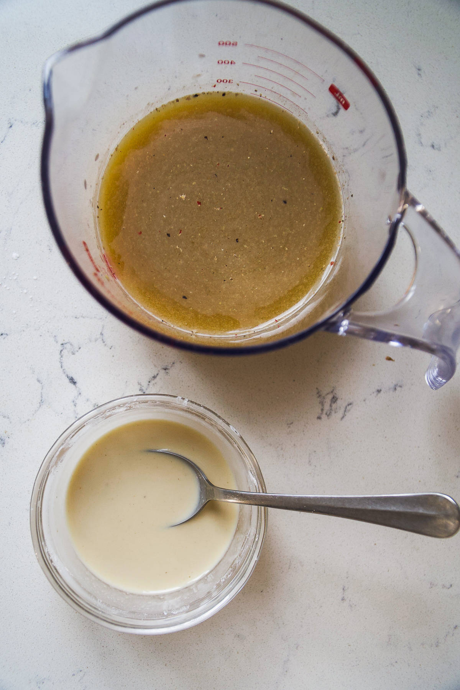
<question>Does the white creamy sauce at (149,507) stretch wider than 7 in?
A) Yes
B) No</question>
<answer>B)</answer>
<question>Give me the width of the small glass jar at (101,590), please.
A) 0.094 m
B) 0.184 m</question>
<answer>A)</answer>
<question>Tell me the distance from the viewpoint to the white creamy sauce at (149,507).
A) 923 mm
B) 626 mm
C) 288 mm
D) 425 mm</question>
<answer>C)</answer>
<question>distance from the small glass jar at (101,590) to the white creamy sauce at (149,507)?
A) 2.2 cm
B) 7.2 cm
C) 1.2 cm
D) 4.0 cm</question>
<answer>D)</answer>
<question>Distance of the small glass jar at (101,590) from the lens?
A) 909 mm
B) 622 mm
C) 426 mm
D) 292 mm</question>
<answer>D)</answer>
